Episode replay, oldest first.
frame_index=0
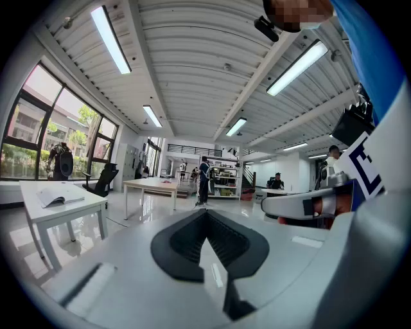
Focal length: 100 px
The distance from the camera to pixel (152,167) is 16.8 feet.
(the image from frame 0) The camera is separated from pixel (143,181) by 6.2 feet.
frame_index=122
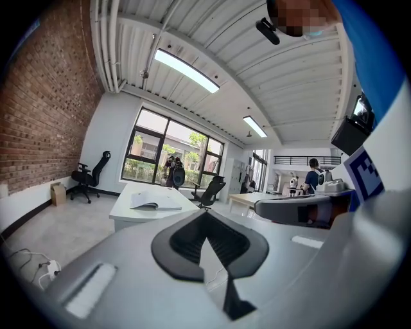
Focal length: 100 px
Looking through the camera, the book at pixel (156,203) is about 1.8 feet away.
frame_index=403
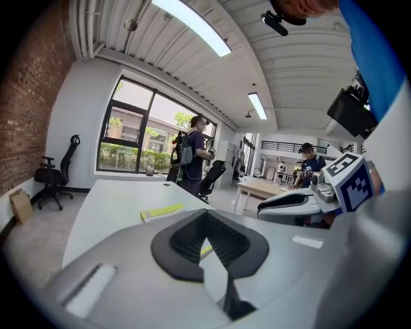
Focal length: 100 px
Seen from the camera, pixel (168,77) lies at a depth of 6.1 feet.
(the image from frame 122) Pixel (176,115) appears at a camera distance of 9.3 feet.
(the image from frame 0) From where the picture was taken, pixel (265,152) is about 15.7 feet away.
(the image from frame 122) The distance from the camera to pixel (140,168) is 8.4 feet.
